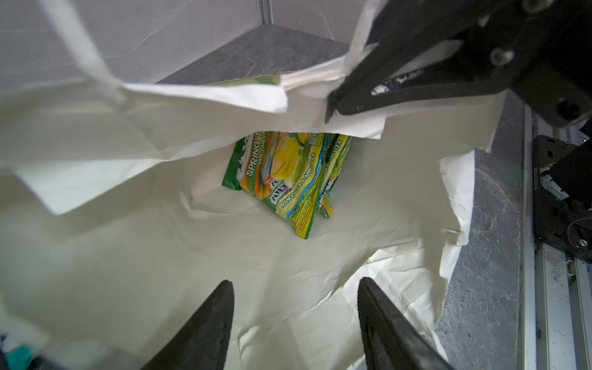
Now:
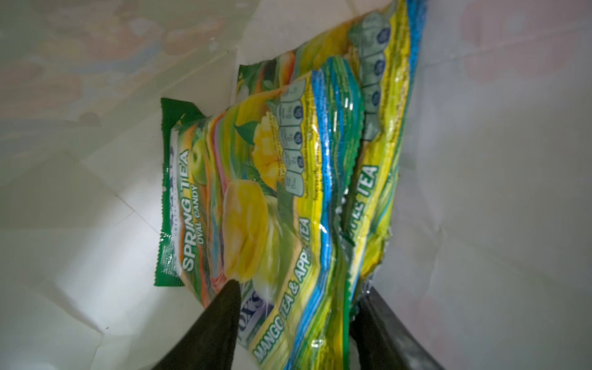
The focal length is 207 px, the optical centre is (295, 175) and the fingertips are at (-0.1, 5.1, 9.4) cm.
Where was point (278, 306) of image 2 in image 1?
[294, 188]
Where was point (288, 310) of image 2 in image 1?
[298, 188]
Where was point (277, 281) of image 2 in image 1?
[295, 179]
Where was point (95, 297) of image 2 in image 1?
[195, 186]
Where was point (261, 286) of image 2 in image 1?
[288, 181]
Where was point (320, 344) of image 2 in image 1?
[308, 198]
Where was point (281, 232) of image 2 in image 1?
[302, 161]
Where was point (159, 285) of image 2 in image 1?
[224, 185]
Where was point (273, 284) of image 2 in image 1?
[293, 180]
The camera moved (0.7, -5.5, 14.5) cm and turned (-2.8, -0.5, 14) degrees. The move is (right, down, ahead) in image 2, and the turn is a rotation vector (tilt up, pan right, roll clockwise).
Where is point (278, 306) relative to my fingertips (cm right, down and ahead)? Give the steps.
Match in image 1: (294, 188)
Lens distortion: small
With the camera's turn undone = (294, 188) rotated by (2.8, 0.5, -14) degrees = (298, 178)
Parallax in y = 178 - 306 = -128 px
Pixels from centre = 178 - 175 = 3 px
Depth = (focal length · move down - pixels from centre · move ahead) / parallax = (207 · (-5.5) - 3 · 14.5) / (-128) = (-1138.5 - 43.5) / (-128) = -1182 / (-128) = 9.2 cm
Right of the camera ≈ -0.8 cm
Down from the camera ≈ 5.5 cm
From the fingertips = (right, down, depth) - fingertips = (-0.8, 5.5, 9.2) - (-0.1, 5.1, 9.4) = (-0.7, 0.4, -0.2) cm
Between the fingers? yes
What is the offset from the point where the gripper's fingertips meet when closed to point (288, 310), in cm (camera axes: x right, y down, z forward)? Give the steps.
Match in image 1: (298, 188)
Lens distortion: small
With the camera's turn undone = (298, 188) rotated by (2.8, 0.5, -14) degrees = (302, 177)
Parallax in y = 177 - 310 = -133 px
Pixels from centre = 177 - 175 = 2 px
Depth = (focal length · move down - pixels from centre · move ahead) / parallax = (207 · (-5.5) - 2 · 14.5) / (-133) = (-1138.5 - 29) / (-133) = -1167.5 / (-133) = 8.8 cm
Right of the camera ≈ -0.3 cm
Down from the camera ≈ 5.4 cm
From the fingertips = (right, down, depth) - fingertips = (-0.3, 5.4, 8.8) - (-0.1, 5.1, 9.4) = (-0.2, 0.3, -0.6) cm
Between the fingers? yes
